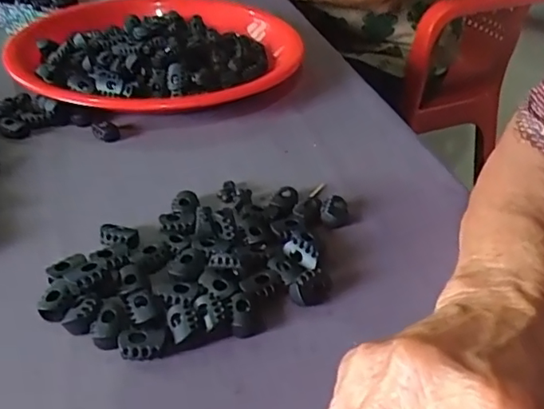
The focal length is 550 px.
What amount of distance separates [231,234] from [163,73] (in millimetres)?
176

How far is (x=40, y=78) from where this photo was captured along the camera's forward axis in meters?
0.429

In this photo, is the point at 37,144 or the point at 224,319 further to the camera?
the point at 37,144

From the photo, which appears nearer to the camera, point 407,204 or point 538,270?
point 538,270

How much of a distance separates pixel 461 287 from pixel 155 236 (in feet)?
0.568

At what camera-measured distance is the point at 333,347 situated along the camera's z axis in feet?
0.877

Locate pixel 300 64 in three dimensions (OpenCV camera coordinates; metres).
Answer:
(0.024, -0.120, 0.481)

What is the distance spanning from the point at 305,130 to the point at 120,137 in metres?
0.142

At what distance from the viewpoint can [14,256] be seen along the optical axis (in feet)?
1.023

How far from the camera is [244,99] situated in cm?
43.5

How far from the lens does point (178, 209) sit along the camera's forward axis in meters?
0.333

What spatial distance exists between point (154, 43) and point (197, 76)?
55mm

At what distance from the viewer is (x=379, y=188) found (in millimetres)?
383

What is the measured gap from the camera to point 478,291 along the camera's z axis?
0.222 metres

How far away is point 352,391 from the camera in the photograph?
0.593 feet

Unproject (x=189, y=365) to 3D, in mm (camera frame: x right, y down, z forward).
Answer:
(-39, 75, 256)

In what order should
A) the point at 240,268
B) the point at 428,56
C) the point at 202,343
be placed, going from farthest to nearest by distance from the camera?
the point at 428,56 → the point at 240,268 → the point at 202,343

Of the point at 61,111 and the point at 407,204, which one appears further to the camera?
the point at 61,111

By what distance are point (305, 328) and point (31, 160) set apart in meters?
0.239

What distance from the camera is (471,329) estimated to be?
0.185 metres

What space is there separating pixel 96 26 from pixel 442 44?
492 millimetres

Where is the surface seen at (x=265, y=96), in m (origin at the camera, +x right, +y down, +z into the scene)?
(-0.005, -0.087, 0.451)

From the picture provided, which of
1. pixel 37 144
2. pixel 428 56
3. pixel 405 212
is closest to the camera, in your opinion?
pixel 405 212
